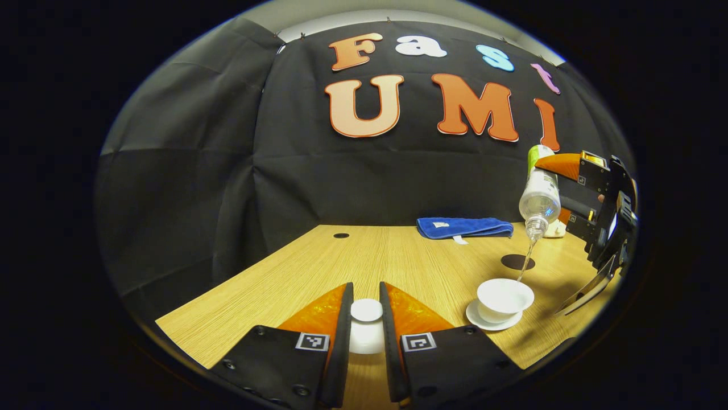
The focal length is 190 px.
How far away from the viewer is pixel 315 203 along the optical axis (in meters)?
0.730

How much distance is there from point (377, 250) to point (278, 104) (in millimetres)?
745

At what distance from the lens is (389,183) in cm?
66.9

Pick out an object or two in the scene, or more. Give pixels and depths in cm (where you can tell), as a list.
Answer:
- water bottle (540,196)
- white teacup lid (367,311): 10.0 cm
- wooden counter (296,279): 31.9 cm
- folded blue towel (463,226): 57.2 cm
- dark round coaster (517,262)

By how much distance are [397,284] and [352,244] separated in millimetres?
248

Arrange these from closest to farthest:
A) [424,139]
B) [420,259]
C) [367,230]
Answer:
[420,259], [424,139], [367,230]

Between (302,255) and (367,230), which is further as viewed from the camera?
(367,230)

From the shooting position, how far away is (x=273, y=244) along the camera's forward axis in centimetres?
72.3

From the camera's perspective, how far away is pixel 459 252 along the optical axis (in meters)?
0.440

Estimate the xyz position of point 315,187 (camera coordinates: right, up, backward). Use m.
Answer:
(-0.195, 0.097, -0.706)

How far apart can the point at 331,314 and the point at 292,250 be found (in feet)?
1.404

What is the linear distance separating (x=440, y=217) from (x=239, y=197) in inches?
30.20

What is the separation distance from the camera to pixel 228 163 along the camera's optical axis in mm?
478

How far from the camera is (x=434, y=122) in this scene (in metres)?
0.562

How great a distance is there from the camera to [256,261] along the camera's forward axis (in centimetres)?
62.8

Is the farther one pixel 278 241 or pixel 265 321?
pixel 278 241

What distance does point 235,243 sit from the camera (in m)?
0.519

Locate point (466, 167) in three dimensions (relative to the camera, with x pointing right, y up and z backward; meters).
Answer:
(0.379, 0.172, -0.587)
